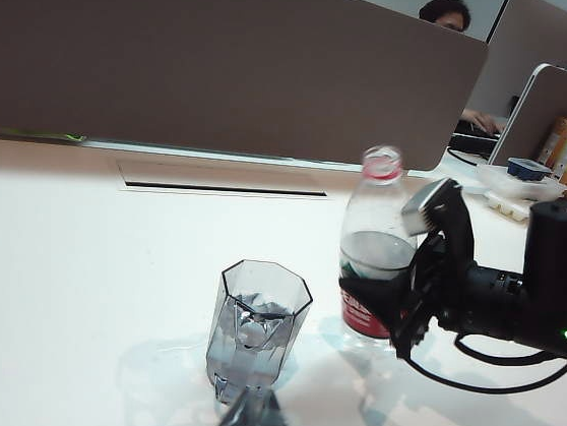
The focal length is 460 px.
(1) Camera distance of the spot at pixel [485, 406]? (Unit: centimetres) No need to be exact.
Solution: ~49 centimetres.
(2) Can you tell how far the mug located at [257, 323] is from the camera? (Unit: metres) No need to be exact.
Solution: ~0.36 metres.
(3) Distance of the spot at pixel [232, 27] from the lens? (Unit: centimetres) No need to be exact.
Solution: ~79 centimetres.
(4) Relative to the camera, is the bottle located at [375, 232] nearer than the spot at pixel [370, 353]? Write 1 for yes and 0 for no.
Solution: 1
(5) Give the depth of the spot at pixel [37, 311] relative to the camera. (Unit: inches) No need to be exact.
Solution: ~18 inches.
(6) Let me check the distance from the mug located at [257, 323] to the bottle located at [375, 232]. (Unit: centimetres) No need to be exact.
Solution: ~13 centimetres.
